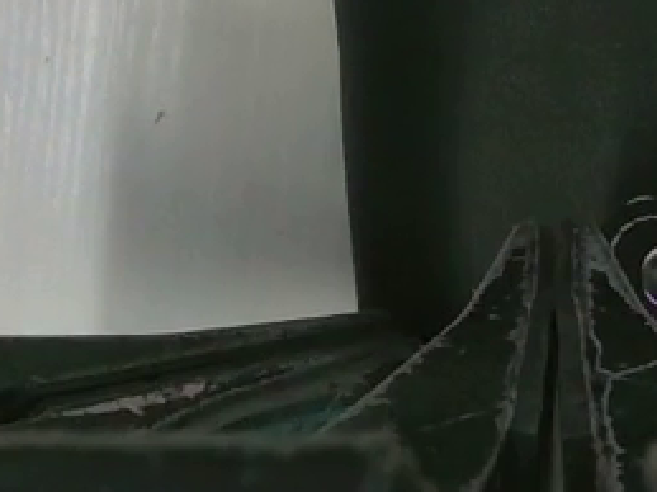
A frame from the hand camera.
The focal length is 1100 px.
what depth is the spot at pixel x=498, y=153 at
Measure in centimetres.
17.6 cm.
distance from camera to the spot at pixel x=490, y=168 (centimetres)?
17.7 cm.
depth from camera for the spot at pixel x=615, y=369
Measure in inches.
3.6 in.
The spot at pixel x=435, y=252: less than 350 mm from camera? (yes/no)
Yes.
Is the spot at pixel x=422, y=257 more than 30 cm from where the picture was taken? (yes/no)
No.
